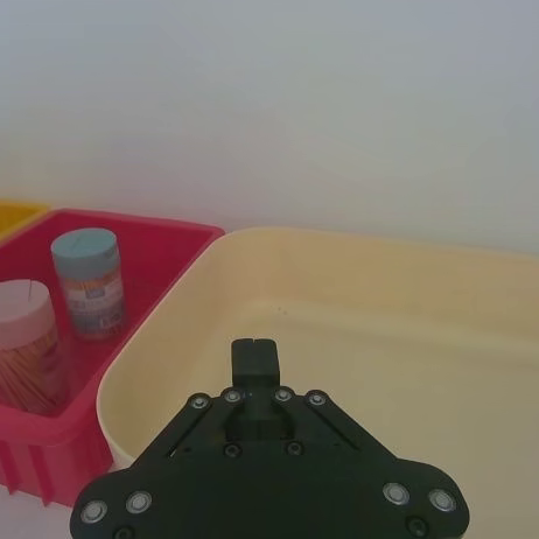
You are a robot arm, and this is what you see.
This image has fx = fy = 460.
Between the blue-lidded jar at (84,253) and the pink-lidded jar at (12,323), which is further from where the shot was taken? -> blue-lidded jar
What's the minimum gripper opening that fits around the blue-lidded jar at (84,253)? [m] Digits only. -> 0.043
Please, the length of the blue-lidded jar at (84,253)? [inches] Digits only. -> 3.5
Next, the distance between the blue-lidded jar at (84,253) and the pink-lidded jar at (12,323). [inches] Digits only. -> 3.3
